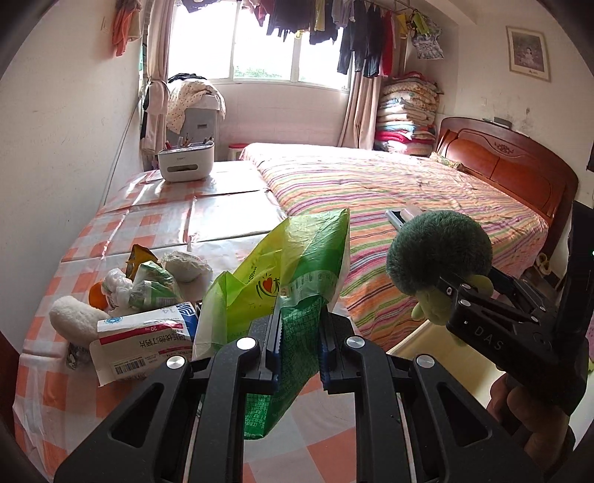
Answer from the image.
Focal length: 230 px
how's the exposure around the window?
The window is blown out to near white by the bright daylight.
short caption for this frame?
Gripper holding green bag in bedroom
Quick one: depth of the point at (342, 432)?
Around 16.5 cm.
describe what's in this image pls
In a bedroom, a black gripper holds a green plastic bag over a checked tablecloth with assorted small items on it, while a hand at the right holds another black gripper with a dark green fuzzy object, and a striped bed and hanging clothes are behind.
